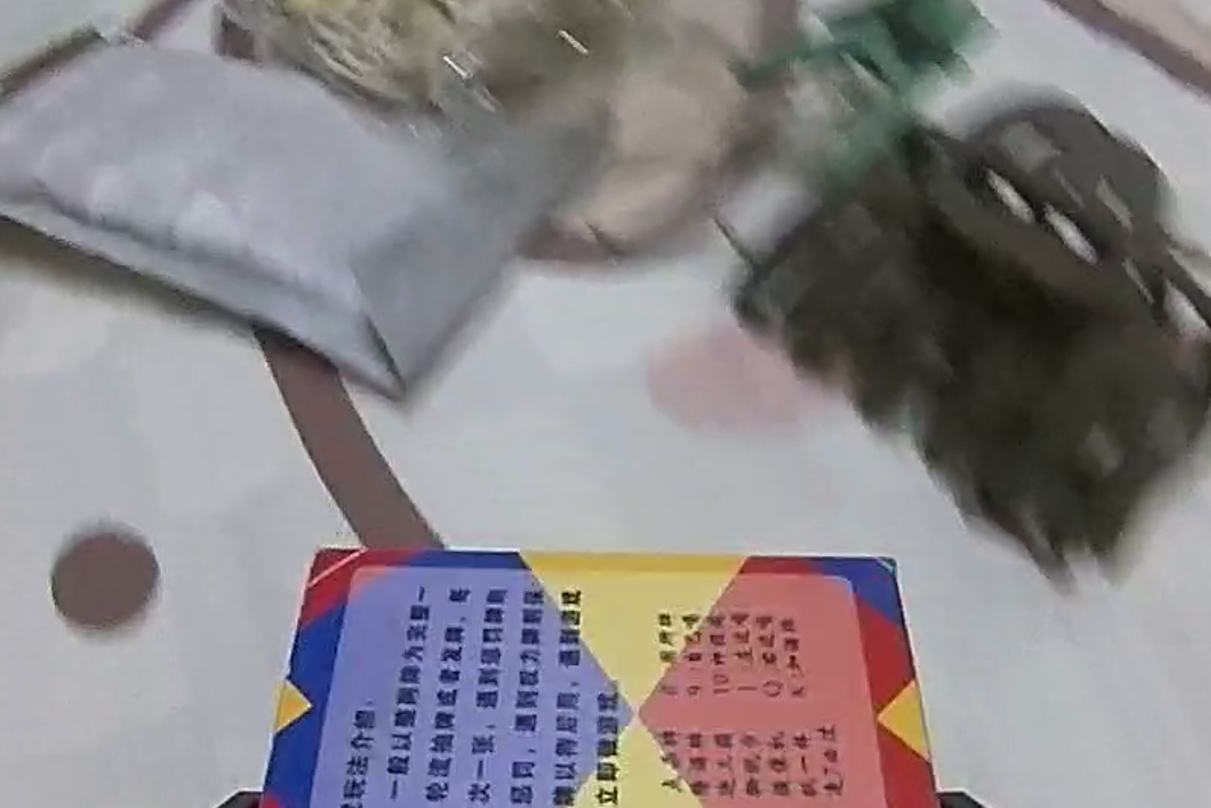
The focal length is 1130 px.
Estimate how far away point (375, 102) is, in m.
0.22
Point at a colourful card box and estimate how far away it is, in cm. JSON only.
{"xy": [596, 743], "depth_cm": 13.2}
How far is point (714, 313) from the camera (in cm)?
21.1
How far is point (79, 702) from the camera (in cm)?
17.4
